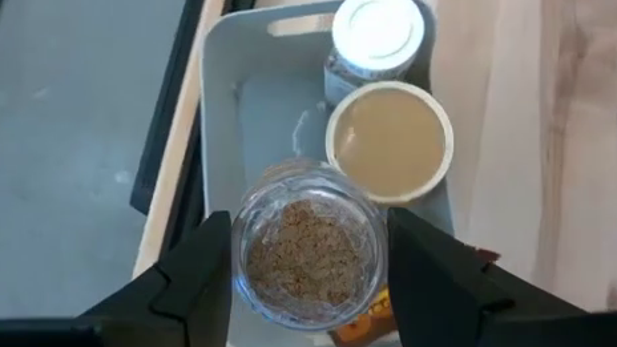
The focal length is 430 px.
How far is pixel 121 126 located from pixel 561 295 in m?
1.221

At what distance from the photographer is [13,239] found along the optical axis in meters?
1.213

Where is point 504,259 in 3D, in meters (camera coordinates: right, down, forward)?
(0.131, 0.058, 0.306)

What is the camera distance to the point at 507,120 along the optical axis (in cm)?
32.0

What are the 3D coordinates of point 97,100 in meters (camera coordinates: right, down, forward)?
(-0.657, -0.227, 1.271)

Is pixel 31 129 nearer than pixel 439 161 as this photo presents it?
No

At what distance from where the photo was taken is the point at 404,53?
0.216 meters

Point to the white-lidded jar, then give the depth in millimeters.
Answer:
[376,29], 218 millimeters

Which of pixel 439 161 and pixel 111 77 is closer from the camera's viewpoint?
pixel 439 161

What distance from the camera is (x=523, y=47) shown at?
328mm

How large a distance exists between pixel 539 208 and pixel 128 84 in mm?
1237

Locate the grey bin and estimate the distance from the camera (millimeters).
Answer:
(234, 83), 308 millimeters

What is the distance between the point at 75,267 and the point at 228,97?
3.737 ft

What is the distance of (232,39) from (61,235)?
3.900 ft

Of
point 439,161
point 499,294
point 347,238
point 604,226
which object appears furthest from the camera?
point 604,226

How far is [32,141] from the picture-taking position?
125.9cm

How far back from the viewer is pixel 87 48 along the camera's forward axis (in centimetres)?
130.1

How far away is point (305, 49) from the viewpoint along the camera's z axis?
304mm

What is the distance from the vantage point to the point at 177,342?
0.198 ft
